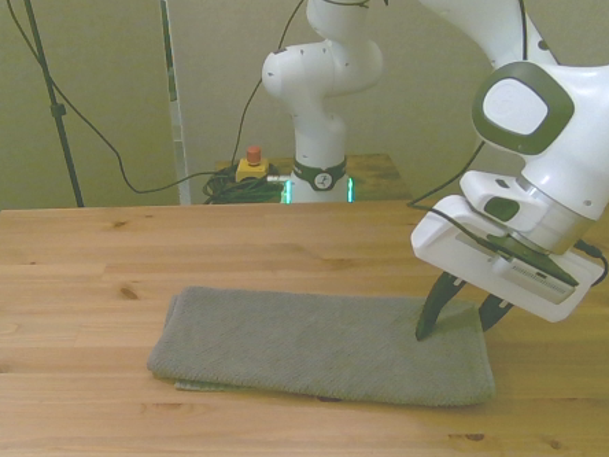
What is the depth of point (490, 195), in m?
0.537
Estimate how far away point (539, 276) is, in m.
0.588
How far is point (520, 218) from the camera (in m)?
0.540
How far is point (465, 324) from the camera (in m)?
0.652
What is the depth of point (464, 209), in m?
0.554
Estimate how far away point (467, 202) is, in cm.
56.4
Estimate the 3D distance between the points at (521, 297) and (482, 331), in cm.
6.3
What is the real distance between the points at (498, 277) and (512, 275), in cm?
1.4
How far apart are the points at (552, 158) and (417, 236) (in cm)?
14.8
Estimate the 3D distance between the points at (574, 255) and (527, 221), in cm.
9.3
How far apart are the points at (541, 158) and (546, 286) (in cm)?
14.5
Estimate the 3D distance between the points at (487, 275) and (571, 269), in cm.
8.4
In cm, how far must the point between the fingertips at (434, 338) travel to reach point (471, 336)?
4.2
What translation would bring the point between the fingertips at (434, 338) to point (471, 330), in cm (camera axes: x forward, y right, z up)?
-2.5, 3.5, 1.4
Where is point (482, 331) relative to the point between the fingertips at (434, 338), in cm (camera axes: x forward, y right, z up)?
-2.6, 4.7, 1.3
